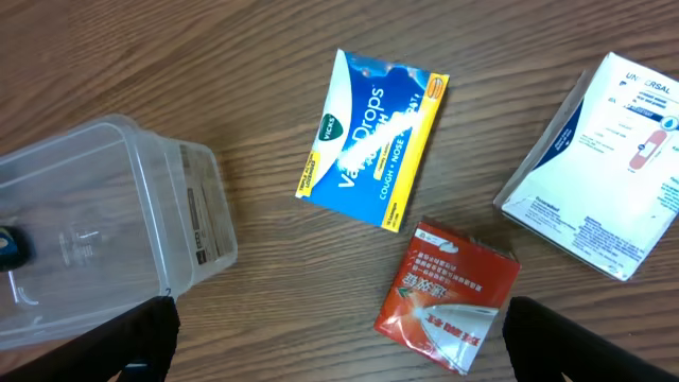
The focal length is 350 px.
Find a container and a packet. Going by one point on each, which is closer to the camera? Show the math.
Container: pixel (114, 200), depth ≈ 34.6 cm
Packet: pixel (456, 276), depth ≈ 23.0 cm
Depths: 23.0 < 34.6
Answer: packet
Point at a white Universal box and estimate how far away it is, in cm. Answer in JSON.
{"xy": [590, 191], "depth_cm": 20.1}
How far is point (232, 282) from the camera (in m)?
0.313
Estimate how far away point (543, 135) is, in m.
0.236
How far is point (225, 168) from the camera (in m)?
0.310
